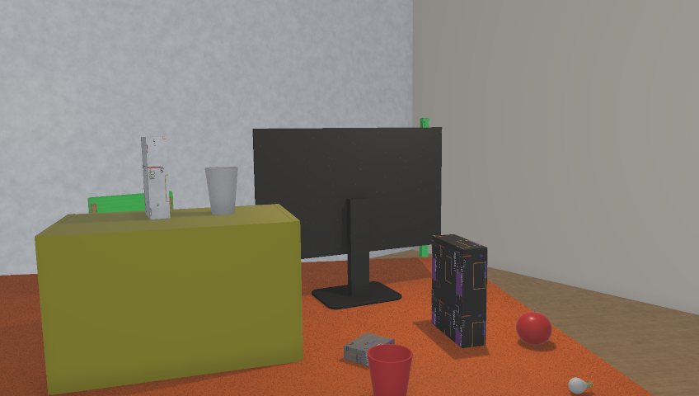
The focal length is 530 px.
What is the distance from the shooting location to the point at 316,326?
126.6cm

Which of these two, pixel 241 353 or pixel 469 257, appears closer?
pixel 241 353

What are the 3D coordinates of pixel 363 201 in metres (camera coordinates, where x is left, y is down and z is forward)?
(-0.039, 0.010, 1.438)

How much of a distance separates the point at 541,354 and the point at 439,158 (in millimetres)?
647

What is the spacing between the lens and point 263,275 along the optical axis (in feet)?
3.381

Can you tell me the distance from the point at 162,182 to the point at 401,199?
2.250 ft

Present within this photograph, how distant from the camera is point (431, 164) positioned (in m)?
1.544

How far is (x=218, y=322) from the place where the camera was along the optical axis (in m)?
1.016

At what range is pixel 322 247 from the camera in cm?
143.2

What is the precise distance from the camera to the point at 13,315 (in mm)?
1365

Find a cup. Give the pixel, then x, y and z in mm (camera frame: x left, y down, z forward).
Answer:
(390, 373), at (-68, 291, 878)

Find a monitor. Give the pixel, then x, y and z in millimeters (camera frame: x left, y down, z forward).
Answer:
(353,195), at (-10, -6, 1452)

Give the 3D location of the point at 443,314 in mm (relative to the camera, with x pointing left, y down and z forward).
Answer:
(-214, 267, 1211)

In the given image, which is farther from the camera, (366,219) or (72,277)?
(366,219)

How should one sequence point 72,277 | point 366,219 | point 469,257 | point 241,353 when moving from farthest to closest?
1. point 366,219
2. point 469,257
3. point 241,353
4. point 72,277

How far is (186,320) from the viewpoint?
0.999m

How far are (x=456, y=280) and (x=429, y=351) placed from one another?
16.0 cm

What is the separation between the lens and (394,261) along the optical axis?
1.882m

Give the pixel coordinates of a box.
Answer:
(361,346)

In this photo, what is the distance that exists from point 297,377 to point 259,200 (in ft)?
1.627
